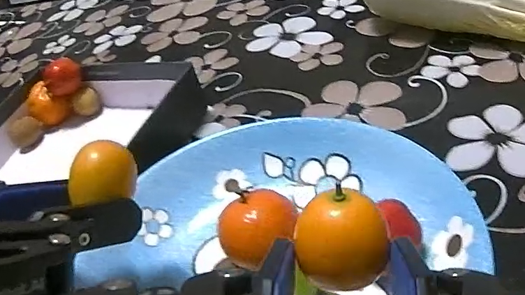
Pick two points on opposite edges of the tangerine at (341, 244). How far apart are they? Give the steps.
Real span ≈ 2.9 cm
Endpoints: (335, 187), (346, 289)
Span in pixels = √((346 − 335)² + (289 − 187)²) = 103 px
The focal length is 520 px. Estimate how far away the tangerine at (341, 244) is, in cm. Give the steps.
Distance = focal length × real span ÷ span in pixels = 520 × 2.9 ÷ 103 = 14.6 cm
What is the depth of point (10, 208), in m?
0.189
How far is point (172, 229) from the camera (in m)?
0.280
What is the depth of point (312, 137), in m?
0.301
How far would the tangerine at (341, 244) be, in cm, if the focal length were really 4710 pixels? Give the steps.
Distance = focal length × real span ÷ span in pixels = 4710 × 2.9 ÷ 103 = 132.6 cm
